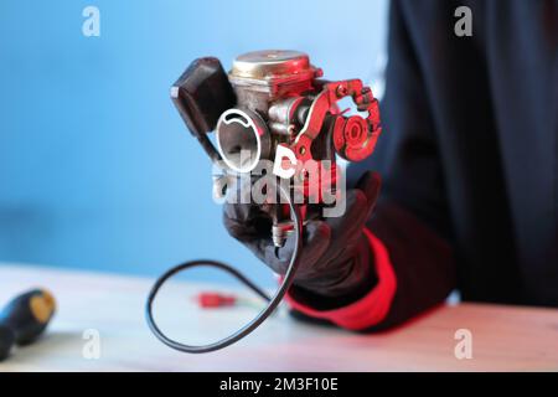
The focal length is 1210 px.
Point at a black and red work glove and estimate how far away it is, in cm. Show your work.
Position in the image: (320, 248)
Edges: (228, 232), (372, 254)
Size in the image = √((372 - 228)² + (254 - 232)²) = 146 px
Physical size ≈ 8.6 cm
Depth = focal length · physical size / size in the image = 1210 · 8.6 / 146 = 71.3 cm
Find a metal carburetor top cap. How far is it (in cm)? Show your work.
Position in the image: (272, 68)
Edges: (231, 70), (320, 70)
Size in the image = 320 - 231 = 89 px
Physical size ≈ 4.8 cm
Depth = focal length · physical size / size in the image = 1210 · 4.8 / 89 = 65.3 cm
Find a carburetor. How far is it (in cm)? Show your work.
Position in the image: (275, 120)
Edges: (171, 88), (372, 150)
Size in the image = √((372 - 171)² + (150 - 88)²) = 210 px
Physical size ≈ 11.5 cm
Depth = focal length · physical size / size in the image = 1210 · 11.5 / 210 = 66.3 cm
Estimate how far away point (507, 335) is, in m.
0.79
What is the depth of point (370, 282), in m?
0.81
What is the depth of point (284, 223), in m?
0.69
